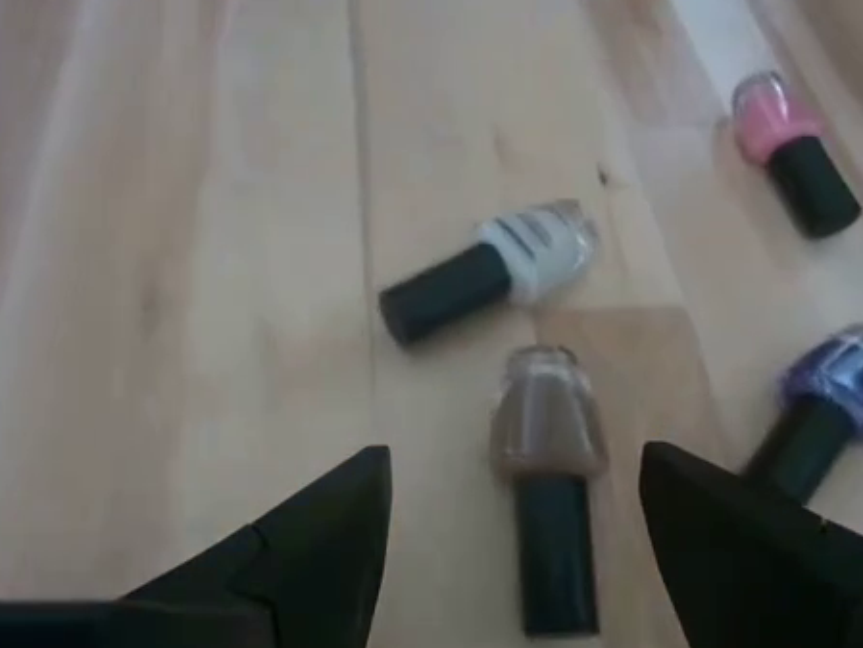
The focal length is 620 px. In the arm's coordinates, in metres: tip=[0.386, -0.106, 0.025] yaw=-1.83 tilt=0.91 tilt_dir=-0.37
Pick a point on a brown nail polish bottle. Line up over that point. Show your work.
Brown nail polish bottle: at (546, 441)
Going straight down, the gripper lands at: (485, 531)
Offset right in the image ≈ 0.012 m
Offset up in the image ≈ 0.017 m
Image right, in the arm's axes = (cos(yaw), sin(yaw)) = (cos(-1.83), sin(-1.83)) = (-0.256, -0.967)
Image up, in the arm's axes = (-sin(yaw), cos(yaw)) = (0.967, -0.256)
Move = offset right · image right + offset up · image up = 0.012 · (-0.256, -0.967) + 0.017 · (0.967, -0.256) = (0.013, -0.016) m
Goal = tip + move = (0.386, -0.106) + (0.013, -0.016) = (0.399, -0.122) m
Length of the move = √(0.013² + (-0.016)²) = 0.021 m
Lined up already (within 0.02 m)? 0.021 ≥ 0.02, so no
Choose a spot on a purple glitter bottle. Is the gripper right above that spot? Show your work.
Purple glitter bottle: at (840, 381)
Going straight down, the gripper lands at: (485, 531)
Offset right in the image ≈ 0.090 m
Offset up in the image ≈ 0.034 m
Image right, in the arm's axes = (cos(yaw), sin(yaw)) = (cos(-1.83), sin(-1.83)) = (-0.256, -0.967)
Image up, in the arm's axes = (-sin(yaw), cos(yaw)) = (0.967, -0.256)
Move = offset right · image right + offset up · image up = 0.090 · (-0.256, -0.967) + 0.034 · (0.967, -0.256) = (0.010, -0.096) m
Goal = tip + move = (0.386, -0.106) + (0.010, -0.096) = (0.396, -0.202) m
Length of the move = √(0.010² + (-0.096)²) = 0.097 m
Lined up (within 0.02 m)? 0.097 ≥ 0.02, so no
